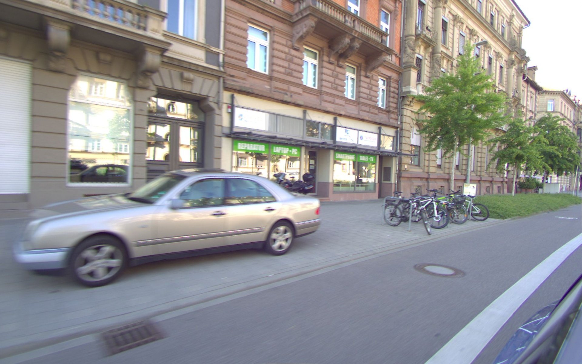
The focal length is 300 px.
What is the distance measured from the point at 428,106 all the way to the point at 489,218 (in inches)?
247

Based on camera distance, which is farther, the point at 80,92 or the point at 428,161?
the point at 428,161

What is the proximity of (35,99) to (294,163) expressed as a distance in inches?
367

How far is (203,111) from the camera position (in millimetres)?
11613

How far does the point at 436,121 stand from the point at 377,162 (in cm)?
384

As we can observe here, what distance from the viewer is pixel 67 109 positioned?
8316mm

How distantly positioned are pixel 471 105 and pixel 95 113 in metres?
15.0

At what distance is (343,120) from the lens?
15412 millimetres

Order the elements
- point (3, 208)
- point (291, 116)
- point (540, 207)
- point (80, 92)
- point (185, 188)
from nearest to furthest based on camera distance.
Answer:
point (185, 188), point (3, 208), point (80, 92), point (291, 116), point (540, 207)

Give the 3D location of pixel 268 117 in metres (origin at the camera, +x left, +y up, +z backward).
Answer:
(0.78, 2.41, -12.38)

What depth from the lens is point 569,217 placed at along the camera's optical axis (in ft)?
41.8

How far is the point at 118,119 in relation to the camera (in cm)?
936

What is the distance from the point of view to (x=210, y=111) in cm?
1115

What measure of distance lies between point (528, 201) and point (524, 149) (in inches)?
241

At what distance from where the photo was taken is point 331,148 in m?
14.9

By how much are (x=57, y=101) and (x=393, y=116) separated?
16211 millimetres

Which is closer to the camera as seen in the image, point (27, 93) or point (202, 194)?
point (202, 194)

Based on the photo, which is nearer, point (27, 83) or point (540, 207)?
point (27, 83)

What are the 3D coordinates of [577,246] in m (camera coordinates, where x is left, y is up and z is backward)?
(-6.67, -1.50, -6.91)

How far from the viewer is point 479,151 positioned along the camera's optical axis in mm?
27311

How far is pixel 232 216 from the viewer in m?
4.82

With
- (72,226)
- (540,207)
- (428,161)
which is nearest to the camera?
(72,226)

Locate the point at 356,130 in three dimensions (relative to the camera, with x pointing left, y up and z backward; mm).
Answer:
(-3712, 2441, -16023)
